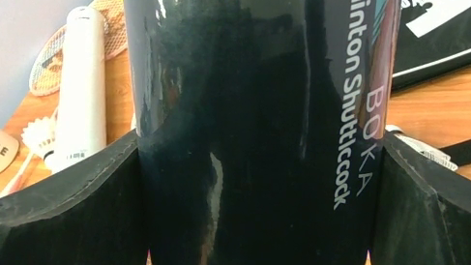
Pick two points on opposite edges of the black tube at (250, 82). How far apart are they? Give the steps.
Real span ≈ 6.0 cm
Endpoints: (132, 82), (389, 82)
Apparent span = 389 - 132 = 257 px
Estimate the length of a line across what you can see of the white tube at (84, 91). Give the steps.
Real span ≈ 6.5 cm
Endpoints: (60, 88), (104, 94)
Apparent span = √((104 - 60)² + (94 - 88)²) = 44 px
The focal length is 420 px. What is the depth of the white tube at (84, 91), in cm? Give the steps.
Depth = focal length × real span / apparent span = 420 × 6.5 / 44 = 62.0 cm
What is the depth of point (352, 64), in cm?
8.7
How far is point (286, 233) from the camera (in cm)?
9.4
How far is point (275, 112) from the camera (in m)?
0.084
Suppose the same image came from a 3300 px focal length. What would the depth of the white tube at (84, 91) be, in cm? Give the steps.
Depth = focal length × real span / apparent span = 3300 × 6.5 / 44 = 487.5 cm
